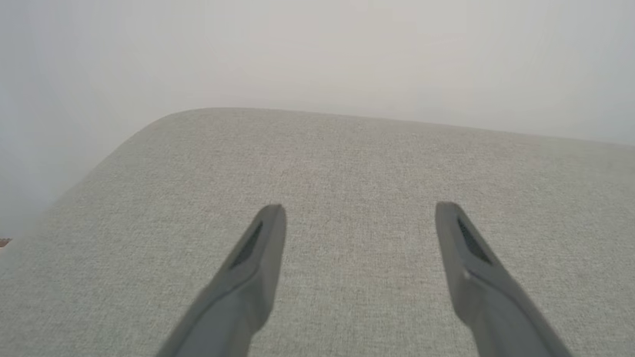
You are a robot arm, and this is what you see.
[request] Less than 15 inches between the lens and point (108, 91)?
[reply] Nope.
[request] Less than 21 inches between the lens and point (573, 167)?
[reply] Yep.
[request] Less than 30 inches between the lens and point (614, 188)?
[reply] Yep.
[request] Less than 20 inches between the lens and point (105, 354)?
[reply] Yep.
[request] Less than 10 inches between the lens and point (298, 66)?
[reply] Nope.
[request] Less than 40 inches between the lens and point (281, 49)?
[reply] Yep.
